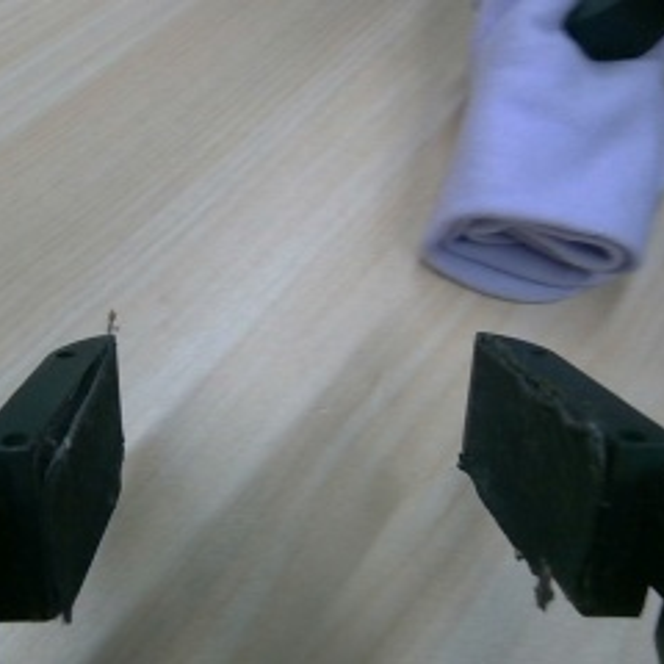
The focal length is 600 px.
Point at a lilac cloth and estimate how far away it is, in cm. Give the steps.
Location: (568, 148)
Edge pixels: (526, 301), (585, 56)
Span in the image = sqrt((585 - 526)^2 + (301 - 56)^2) = 252 px
True span: about 5.8 cm
Depth = focal length * true span / span in the image = 600 * 5.8 / 252 = 13.8 cm
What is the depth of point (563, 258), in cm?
13.4
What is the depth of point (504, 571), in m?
0.115
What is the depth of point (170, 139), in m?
0.156
